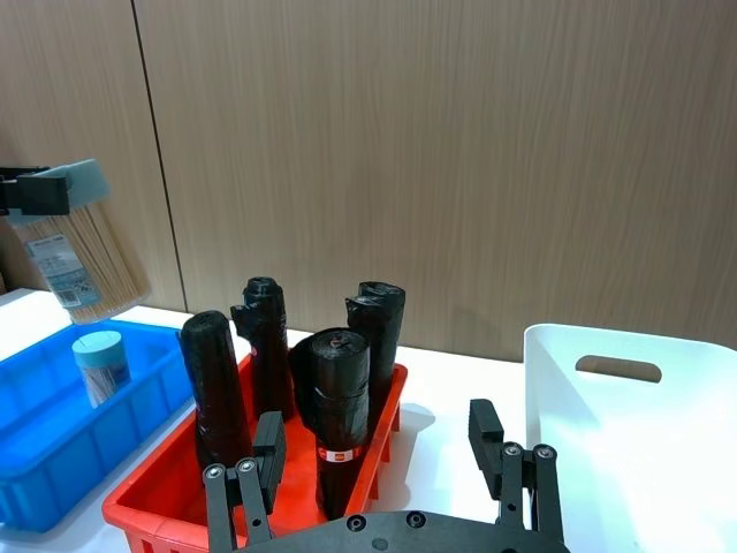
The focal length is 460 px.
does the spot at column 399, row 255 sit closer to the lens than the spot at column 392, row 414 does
No
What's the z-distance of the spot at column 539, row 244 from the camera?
54.9 centimeters
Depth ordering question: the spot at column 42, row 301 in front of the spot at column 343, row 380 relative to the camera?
No
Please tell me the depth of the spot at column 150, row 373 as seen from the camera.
47.2 centimeters
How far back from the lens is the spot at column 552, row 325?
45.9 centimeters
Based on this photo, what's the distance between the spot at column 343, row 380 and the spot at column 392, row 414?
10.5 centimeters
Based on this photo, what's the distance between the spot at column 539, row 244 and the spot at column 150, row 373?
46.4 centimeters
